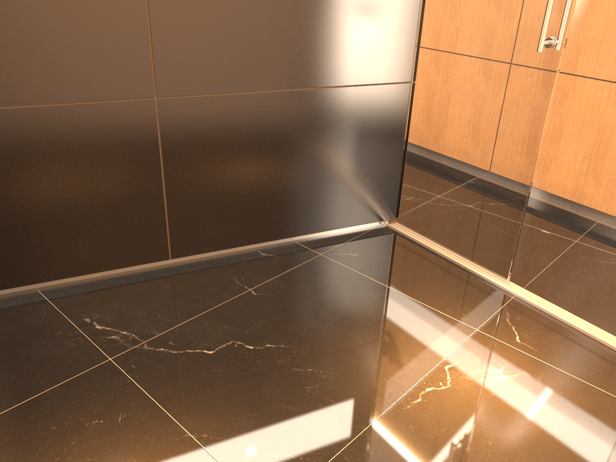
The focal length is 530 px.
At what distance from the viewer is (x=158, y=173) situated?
2.69 m

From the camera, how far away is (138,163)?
262cm

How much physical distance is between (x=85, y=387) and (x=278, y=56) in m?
1.77

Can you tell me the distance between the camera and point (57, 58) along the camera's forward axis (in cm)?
228

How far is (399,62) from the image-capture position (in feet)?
9.89

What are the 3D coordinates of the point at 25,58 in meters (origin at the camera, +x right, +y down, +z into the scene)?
(-1.18, -0.72, 2.23)

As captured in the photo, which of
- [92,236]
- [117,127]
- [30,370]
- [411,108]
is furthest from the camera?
[411,108]

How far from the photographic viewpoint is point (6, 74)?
2.23m

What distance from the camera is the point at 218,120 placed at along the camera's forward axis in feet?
8.87

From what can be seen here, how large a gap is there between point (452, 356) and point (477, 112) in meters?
1.27

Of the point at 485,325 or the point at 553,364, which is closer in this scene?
the point at 553,364

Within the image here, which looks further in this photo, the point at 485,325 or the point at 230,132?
the point at 230,132

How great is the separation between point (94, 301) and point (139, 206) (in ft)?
1.71

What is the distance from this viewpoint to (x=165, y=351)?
2.32 meters

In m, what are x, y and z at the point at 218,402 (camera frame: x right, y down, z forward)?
(-0.35, 0.66, 2.06)

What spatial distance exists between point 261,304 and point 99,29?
1449mm

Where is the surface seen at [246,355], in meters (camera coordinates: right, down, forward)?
(-0.27, 0.54, 2.31)

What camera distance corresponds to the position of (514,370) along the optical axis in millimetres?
2285

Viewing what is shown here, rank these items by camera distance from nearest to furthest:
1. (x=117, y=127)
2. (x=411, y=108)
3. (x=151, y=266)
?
(x=117, y=127) < (x=151, y=266) < (x=411, y=108)

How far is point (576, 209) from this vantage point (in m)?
3.80

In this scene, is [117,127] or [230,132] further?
[230,132]

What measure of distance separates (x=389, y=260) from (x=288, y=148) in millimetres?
870

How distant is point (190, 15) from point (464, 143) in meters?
1.55
